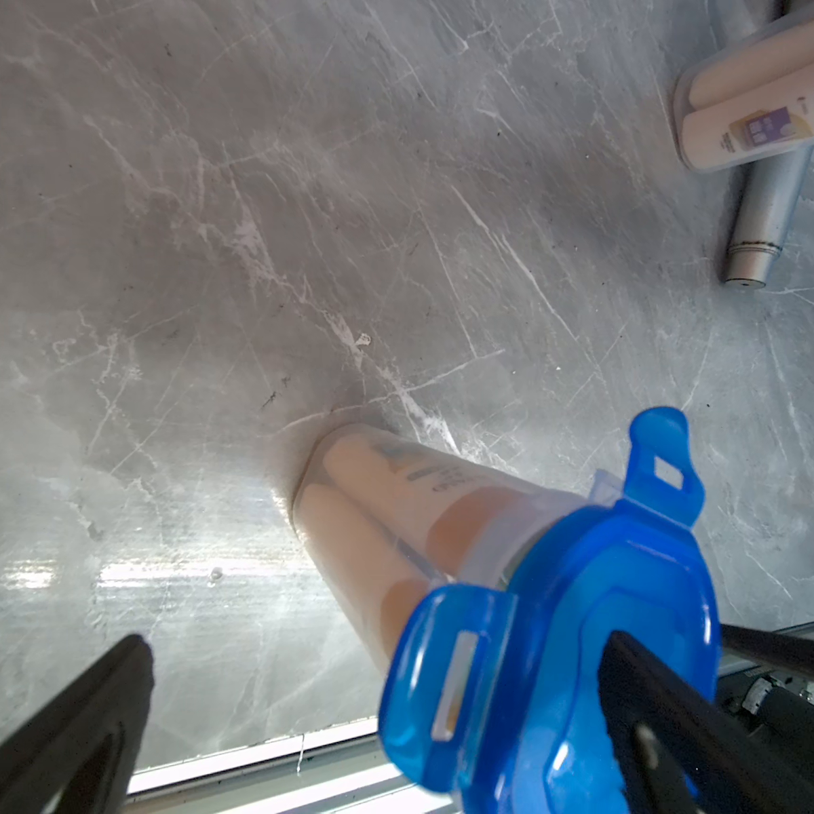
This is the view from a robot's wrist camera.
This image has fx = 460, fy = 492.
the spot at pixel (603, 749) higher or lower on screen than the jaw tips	lower
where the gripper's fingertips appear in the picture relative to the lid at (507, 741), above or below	above
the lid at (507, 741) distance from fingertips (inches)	1
